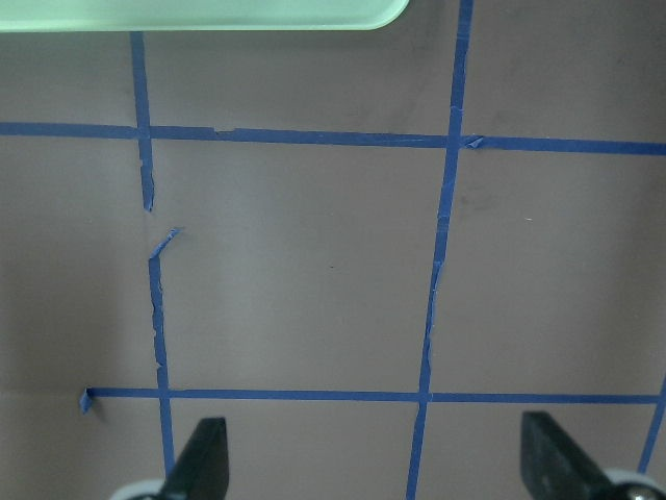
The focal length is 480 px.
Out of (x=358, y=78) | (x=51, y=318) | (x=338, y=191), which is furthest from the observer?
(x=51, y=318)

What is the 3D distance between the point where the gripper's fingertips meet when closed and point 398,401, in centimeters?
32.0

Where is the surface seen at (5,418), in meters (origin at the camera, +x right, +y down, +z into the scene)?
(-0.313, 0.158, 0.457)

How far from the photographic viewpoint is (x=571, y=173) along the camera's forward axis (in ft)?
1.308

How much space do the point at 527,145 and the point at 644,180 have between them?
108 millimetres

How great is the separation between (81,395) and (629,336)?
20.28 inches

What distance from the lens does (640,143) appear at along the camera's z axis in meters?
0.392

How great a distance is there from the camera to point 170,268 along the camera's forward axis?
0.414 metres

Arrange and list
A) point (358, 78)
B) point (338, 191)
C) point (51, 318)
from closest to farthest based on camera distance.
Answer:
point (358, 78) < point (338, 191) < point (51, 318)

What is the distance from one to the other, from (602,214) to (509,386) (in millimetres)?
180

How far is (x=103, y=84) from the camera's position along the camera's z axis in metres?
0.365

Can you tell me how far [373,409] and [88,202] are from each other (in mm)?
315

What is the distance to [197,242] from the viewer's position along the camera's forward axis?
40.7 cm

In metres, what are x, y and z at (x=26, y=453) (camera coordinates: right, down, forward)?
(-0.302, 0.198, 0.471)

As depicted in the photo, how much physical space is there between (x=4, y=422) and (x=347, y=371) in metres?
0.331

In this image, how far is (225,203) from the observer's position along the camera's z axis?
39.7 cm

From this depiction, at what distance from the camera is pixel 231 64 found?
0.363 m

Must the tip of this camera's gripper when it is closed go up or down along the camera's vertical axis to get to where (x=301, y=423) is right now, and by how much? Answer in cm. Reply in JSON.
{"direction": "down", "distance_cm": 10.9}

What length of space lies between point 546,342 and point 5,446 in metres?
0.529

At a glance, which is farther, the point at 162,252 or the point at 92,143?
the point at 162,252

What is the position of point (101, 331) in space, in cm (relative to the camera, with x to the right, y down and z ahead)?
(-20.8, 7.1, 43.1)

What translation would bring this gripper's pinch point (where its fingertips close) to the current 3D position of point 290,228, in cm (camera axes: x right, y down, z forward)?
(-4.9, -7.7, 24.6)

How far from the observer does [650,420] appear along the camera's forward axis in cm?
48.1

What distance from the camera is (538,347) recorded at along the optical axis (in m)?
0.450

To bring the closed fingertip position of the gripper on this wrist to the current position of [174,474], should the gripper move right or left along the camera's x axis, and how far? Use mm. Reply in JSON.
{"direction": "left", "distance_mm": 50}

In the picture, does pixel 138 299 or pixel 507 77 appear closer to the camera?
pixel 507 77
